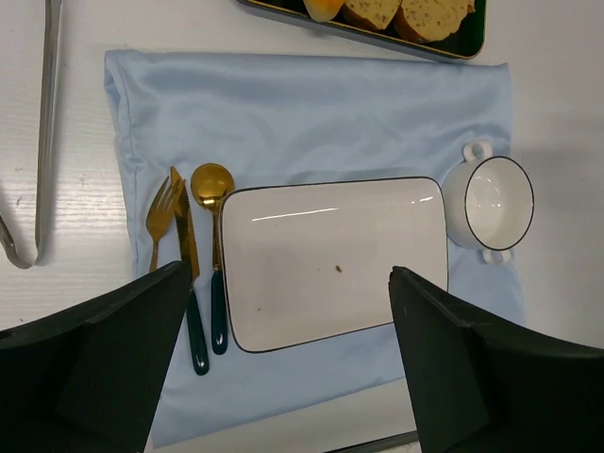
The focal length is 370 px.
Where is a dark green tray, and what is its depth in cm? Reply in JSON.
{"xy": [464, 44], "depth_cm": 44.4}
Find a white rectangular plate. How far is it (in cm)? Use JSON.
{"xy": [311, 252], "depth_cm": 38.1}
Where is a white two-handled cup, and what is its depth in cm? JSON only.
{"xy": [487, 191], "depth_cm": 45.4}
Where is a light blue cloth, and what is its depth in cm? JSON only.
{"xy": [281, 120], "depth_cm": 37.2}
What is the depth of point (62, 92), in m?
0.308
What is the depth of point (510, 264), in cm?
48.3
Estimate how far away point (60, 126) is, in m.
0.308
